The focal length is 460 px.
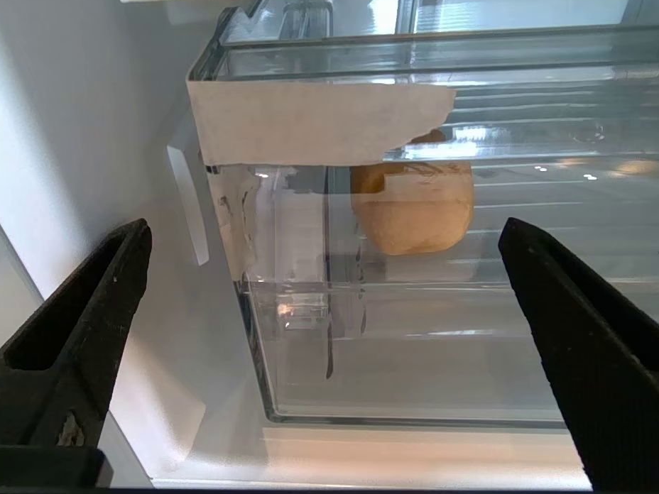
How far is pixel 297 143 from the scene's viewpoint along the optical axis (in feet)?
0.35

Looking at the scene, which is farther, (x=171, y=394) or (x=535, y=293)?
(x=171, y=394)

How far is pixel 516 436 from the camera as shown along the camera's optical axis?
18.2cm

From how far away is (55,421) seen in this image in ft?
0.22

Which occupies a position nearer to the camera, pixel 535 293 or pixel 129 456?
pixel 535 293

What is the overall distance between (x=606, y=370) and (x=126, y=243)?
0.332 feet

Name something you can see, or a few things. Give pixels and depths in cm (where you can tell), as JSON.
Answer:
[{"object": "white inner wall", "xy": [11, 133], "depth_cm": 8.5}, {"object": "fridge drawer", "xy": [473, 344]}]

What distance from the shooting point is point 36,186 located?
9.4 cm

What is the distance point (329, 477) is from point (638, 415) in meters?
0.13

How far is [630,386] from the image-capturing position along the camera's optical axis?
0.260 feet

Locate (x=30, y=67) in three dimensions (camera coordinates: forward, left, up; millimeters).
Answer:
(83, 57, 35)

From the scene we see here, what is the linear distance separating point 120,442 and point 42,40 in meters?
0.14

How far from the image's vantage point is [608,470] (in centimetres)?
8.4

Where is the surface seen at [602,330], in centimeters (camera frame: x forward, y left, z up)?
(8.6, -4.8, -1.5)

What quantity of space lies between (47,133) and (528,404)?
0.19m

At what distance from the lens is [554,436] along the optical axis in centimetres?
18.3

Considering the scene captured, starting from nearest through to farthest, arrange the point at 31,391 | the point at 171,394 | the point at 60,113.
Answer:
the point at 31,391 → the point at 60,113 → the point at 171,394

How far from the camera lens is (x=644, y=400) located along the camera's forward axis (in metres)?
0.08
